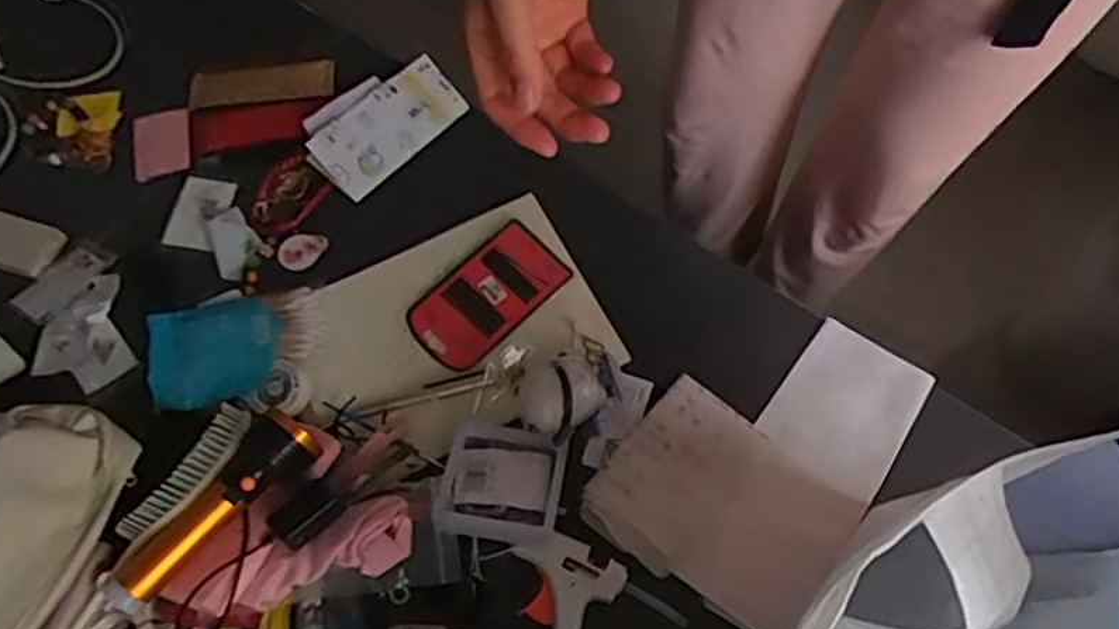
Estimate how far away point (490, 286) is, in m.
0.71
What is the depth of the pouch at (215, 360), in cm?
65.9
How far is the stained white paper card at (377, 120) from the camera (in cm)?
77.0
